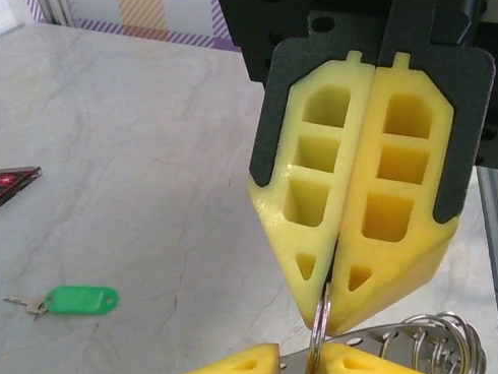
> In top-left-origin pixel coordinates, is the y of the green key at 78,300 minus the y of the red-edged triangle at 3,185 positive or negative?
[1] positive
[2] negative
[1]
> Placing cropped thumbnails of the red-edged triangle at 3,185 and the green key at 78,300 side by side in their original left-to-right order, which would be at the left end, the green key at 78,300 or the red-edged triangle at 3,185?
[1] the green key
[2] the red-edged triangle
[2]
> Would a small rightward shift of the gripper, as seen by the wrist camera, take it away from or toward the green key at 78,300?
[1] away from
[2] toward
[1]
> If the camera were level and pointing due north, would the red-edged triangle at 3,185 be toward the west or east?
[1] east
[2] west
[2]
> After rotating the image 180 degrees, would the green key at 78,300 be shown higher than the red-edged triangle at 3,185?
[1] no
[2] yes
[2]
